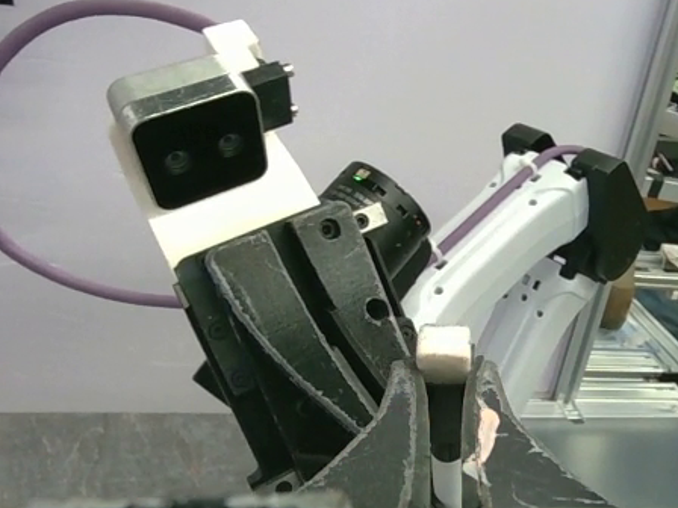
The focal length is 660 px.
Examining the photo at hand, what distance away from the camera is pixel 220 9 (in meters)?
0.674

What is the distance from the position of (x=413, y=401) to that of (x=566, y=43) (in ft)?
2.248

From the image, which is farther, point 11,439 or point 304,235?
point 11,439

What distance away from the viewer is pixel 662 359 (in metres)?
1.017

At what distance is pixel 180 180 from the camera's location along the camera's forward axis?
0.234 m

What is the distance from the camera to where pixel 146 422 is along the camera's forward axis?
783 millimetres

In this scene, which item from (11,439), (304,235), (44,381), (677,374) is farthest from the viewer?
(677,374)

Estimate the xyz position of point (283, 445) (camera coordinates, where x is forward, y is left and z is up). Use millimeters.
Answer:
(239, 19, -69)

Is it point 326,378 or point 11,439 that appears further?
point 11,439

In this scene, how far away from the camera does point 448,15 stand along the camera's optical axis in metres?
0.685

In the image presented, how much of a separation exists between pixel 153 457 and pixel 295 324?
0.580 meters

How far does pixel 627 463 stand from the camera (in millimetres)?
766

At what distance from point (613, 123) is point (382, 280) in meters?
0.610

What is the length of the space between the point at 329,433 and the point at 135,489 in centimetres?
54.0

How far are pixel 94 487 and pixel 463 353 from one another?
65.2 cm

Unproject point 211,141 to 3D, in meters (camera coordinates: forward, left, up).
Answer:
(0.230, 0.041, 0.037)

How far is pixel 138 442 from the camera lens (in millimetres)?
752

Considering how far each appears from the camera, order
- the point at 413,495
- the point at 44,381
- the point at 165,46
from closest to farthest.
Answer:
the point at 413,495
the point at 165,46
the point at 44,381

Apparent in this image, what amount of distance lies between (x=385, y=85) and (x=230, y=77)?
505 mm

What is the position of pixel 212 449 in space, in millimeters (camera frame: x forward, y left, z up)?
(748, 137, -218)

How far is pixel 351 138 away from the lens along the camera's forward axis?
0.730 meters

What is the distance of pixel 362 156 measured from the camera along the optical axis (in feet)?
2.427

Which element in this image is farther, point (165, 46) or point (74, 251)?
point (74, 251)
